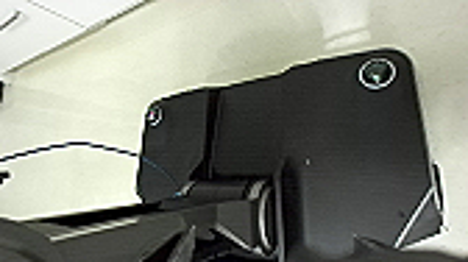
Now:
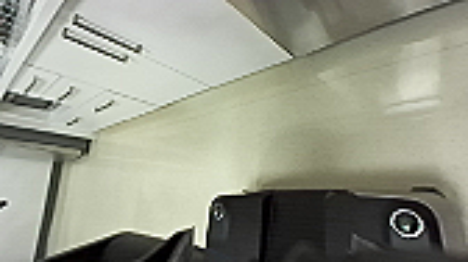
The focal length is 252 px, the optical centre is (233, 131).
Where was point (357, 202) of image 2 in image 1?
[318, 67]
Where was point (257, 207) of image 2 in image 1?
[202, 103]
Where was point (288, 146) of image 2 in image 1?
[238, 55]
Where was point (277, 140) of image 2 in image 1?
[226, 50]
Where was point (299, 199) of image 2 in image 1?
[251, 88]
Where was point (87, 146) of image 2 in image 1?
[1, 92]
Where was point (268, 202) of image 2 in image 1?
[215, 98]
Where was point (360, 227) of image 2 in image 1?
[323, 91]
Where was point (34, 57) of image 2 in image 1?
out of view
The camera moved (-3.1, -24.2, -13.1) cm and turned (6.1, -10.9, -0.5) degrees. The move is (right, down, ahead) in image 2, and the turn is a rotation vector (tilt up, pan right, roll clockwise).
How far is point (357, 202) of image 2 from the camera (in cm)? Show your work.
In image 1: (318, 67)
Lens distortion: small
Corrected for the turn = (318, 67) rotated by (-6.1, 10.9, 0.5) degrees = (374, 92)
Disparity in y = 92 - 202 = -110 px
Pixels from centre = 92 - 131 = -39 px
Depth = (focal length × move down - pixels from centre × move ahead) / disparity = (252 × (-24.2) - (-39) × (-13.1)) / (-110) = (-6098.4 - 510.9) / (-110) = -6609.3 / (-110) = 60.1 cm
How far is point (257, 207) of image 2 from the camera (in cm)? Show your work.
In image 1: (202, 103)
Lens distortion: small
Corrected for the turn = (202, 103) rotated by (-6.1, 10.9, 0.5) degrees = (250, 130)
Disparity in y = 130 - 207 = -77 px
Pixels from centre = 130 - 131 = -1 px
Depth = (focal length × move down - pixels from centre × move ahead) / disparity = (252 × (-24.2) - (-1) × (-13.1)) / (-77) = (-6098.4 - 13.1) / (-77) = -6111.5 / (-77) = 79.4 cm
